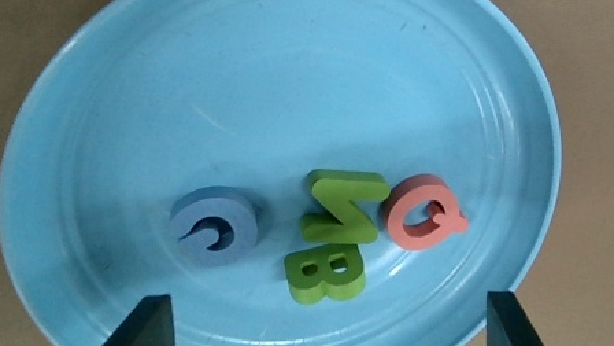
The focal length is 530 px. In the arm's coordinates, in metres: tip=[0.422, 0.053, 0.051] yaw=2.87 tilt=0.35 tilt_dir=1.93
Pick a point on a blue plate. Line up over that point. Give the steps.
Blue plate: pixel (254, 51)
Where the gripper would land: (308, 207)
Gap right in the picture ≈ -0.016 m
Gap up in the picture ≈ 0.065 m
Picture right, in the arm's axes = (cos(yaw), sin(yaw)) = (cos(2.87), sin(2.87)) = (-0.963, 0.268)
Picture up, in the arm's axes = (-sin(yaw), cos(yaw)) = (-0.268, -0.963)
Move = gap right × picture right + gap up × picture up = -0.016 × (-0.963, 0.268) + 0.065 × (-0.268, -0.963) = (-0.002, -0.067) m
New position = tip + move = (0.422, 0.053) + (-0.002, -0.067) = (0.420, -0.014) m
Length of the move = √((-0.002)² + (-0.067)²) = 0.067 m
Already lined up (within 0.02 m)? 0.067 ≥ 0.02, so no
